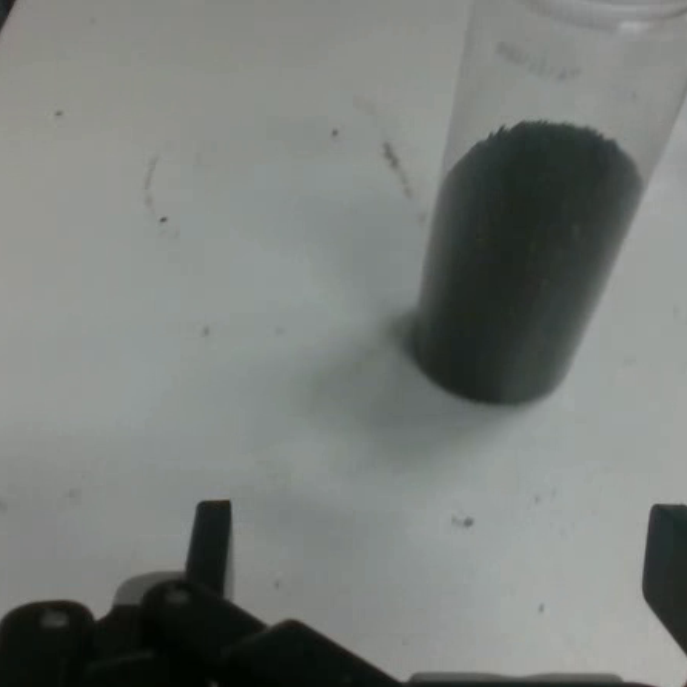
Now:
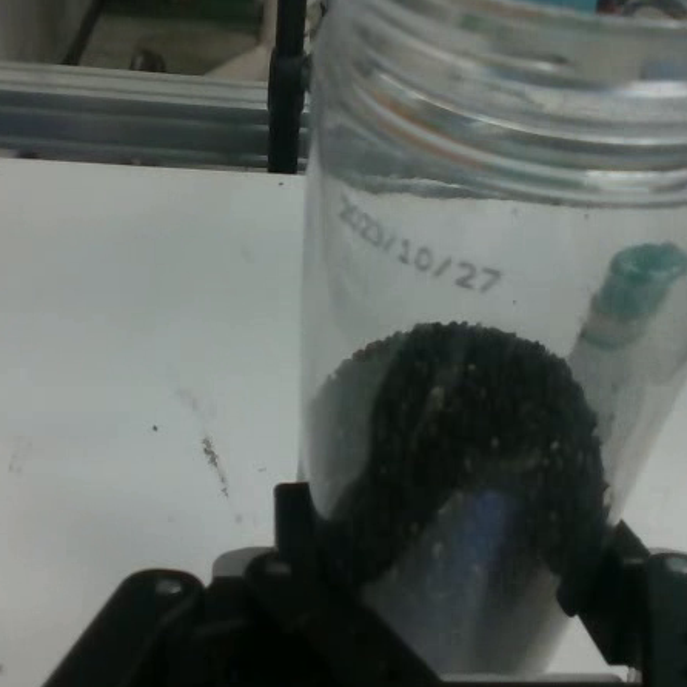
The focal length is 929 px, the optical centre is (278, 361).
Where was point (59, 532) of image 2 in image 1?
[250, 222]
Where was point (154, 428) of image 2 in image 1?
[334, 133]
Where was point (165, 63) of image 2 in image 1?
out of view
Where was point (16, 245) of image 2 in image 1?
out of view
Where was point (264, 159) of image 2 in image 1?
out of view
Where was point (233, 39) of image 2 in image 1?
out of view
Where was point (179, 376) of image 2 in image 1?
[356, 87]
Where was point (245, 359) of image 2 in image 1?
[423, 73]
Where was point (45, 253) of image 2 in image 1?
out of view
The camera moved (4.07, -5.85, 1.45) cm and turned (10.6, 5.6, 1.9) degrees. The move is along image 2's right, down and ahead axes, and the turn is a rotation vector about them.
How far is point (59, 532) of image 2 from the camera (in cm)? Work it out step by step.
Match in image 1: (250, 222)
Lens distortion: small
Corrected for the turn = (250, 222) rotated by (-10.6, -5.6, -1.9) degrees = (157, 397)
Parallax in y = 397 - 532 = -135 px
Pixels from centre = 397 - 361 = 36 px
Depth = (focal length × move down - pixels from centre × move ahead) / parallax = (929 × (-5.85) - 36 × 1.45) / (-135) = (-5434.65 - 52.2) / (-135) = -5486.85 / (-135) = 40.6 cm
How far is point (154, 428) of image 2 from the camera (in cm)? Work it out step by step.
Match in image 1: (334, 133)
Lens distortion: small
Corrected for the turn = (334, 133) rotated by (-10.6, -5.6, -1.9) degrees = (238, 309)
Parallax in y = 309 - 428 = -119 px
Pixels from centre = 309 - 361 = -52 px
Depth = (focal length × move down - pixels from centre × move ahead) / parallax = (929 × (-5.85) - (-52) × 1.45) / (-119) = (-5434.65 - (-75.4)) / (-119) = -5359.25 / (-119) = 45.0 cm
